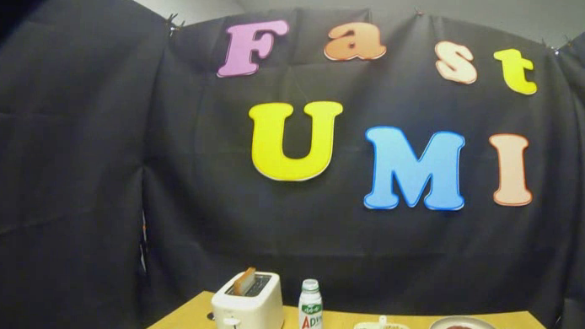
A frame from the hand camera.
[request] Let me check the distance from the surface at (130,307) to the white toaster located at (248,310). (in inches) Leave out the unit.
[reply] 30.0
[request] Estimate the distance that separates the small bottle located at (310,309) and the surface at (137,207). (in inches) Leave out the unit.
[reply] 34.6
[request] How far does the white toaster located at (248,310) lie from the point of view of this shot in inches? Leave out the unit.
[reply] 18.5
